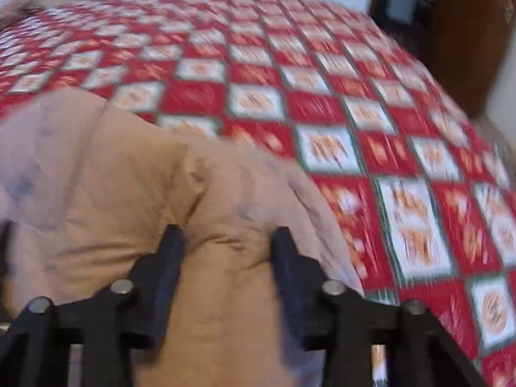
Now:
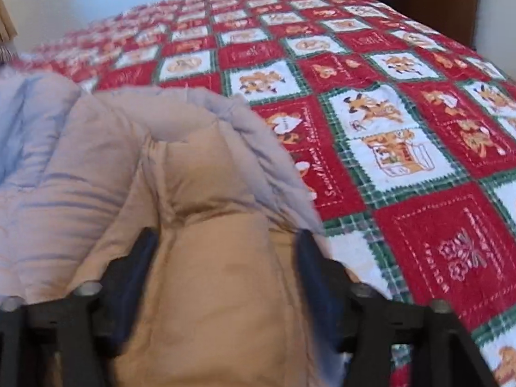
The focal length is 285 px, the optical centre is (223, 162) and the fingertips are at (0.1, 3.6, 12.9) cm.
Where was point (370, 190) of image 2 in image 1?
[398, 274]
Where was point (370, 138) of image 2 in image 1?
[404, 230]
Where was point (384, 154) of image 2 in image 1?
[411, 246]
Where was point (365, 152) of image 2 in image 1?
[400, 241]
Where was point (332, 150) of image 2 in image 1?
[379, 235]
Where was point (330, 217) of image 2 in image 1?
[373, 289]
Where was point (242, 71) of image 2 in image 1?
[311, 131]
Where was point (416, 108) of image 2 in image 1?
[438, 208]
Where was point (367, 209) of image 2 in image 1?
[395, 288]
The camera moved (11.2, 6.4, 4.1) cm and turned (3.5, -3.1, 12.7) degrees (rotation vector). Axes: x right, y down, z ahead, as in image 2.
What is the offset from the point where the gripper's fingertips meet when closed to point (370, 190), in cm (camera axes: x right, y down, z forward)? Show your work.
Match in image 1: (398, 274)
Lens distortion: too large to triangulate
Estimated depth ≈ 17.3 cm
Right of the camera ≈ 10.0 cm
Down from the camera ≈ 1.9 cm
Offset = (right, down, depth) - fingertips = (10.0, 1.9, 17.3) - (0.1, 3.6, 12.9) = (9.9, -1.7, 4.4) cm
Is that point where the fingertips would close? no
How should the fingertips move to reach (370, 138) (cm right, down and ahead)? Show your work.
Match in image 1: (404, 230)
Lens distortion: too large to triangulate
Estimated depth ≈ 20.9 cm
Right of the camera ≈ 12.0 cm
Down from the camera ≈ -1.9 cm
Offset = (right, down, depth) - fingertips = (12.0, -1.9, 20.9) - (0.1, 3.6, 12.9) = (11.9, -5.5, 8.0) cm
Is that point where the fingertips would close? no
